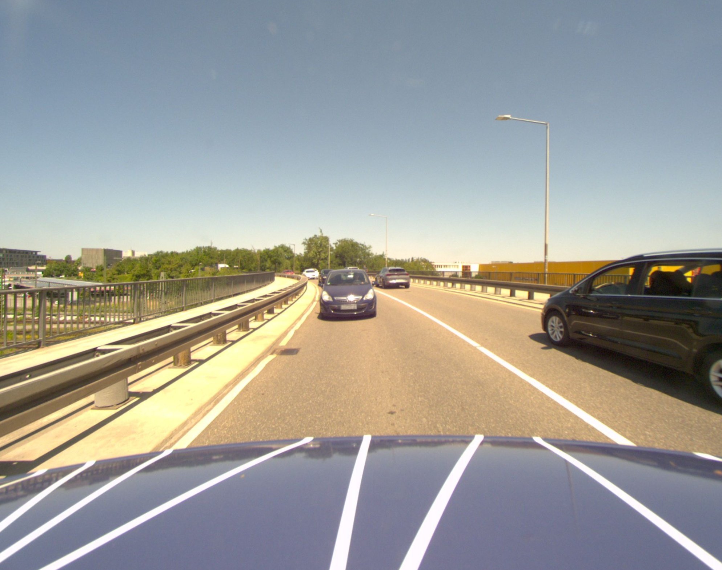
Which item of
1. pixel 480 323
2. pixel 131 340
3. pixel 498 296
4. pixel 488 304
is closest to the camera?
pixel 131 340

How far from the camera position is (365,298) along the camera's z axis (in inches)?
376

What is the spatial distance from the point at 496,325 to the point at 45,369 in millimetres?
9122

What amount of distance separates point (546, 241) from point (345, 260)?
60.6 m

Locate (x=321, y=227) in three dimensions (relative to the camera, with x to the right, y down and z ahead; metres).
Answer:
(-9.34, -13.73, 79.56)

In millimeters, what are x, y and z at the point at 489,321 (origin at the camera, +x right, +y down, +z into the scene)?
(3728, 1056, 9491)

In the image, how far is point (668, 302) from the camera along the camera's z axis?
13.9 ft

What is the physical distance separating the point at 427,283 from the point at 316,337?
21521mm

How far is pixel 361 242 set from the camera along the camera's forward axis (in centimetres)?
7567

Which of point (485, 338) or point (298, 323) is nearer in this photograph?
point (485, 338)

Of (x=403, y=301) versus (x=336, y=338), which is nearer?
(x=336, y=338)

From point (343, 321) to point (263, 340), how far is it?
3.15m

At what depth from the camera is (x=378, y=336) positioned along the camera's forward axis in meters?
7.91

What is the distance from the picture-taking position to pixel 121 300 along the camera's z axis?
24.7 feet

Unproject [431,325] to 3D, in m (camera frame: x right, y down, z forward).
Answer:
(1.98, 1.12, 9.20)

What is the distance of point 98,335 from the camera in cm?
684

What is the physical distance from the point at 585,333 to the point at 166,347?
6235mm

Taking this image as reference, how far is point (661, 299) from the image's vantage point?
4236 millimetres

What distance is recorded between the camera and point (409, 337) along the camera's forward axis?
25.8 ft

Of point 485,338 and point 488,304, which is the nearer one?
point 485,338

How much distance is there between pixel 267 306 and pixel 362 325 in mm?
2661

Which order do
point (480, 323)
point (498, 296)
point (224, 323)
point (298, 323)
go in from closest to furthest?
point (224, 323)
point (480, 323)
point (298, 323)
point (498, 296)

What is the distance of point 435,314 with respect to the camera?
1108 centimetres
